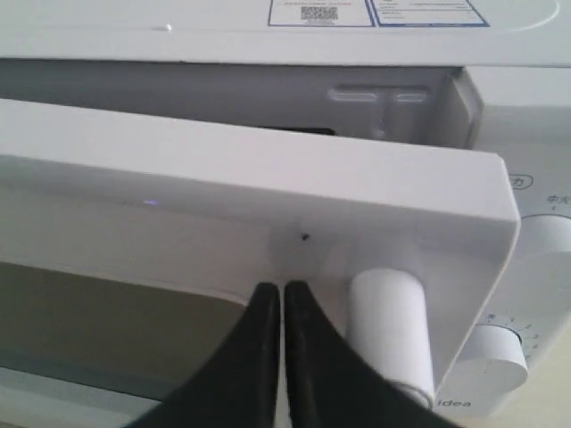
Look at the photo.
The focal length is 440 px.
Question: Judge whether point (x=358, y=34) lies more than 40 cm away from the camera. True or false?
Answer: false

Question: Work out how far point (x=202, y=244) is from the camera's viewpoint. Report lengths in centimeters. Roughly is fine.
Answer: 12 cm

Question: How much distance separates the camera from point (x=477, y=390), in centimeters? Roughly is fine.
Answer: 23 cm

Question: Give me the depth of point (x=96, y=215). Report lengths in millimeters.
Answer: 118 mm

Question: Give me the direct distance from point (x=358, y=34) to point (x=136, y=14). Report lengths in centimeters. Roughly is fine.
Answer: 10 cm

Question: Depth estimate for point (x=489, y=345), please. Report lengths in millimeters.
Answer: 212 mm

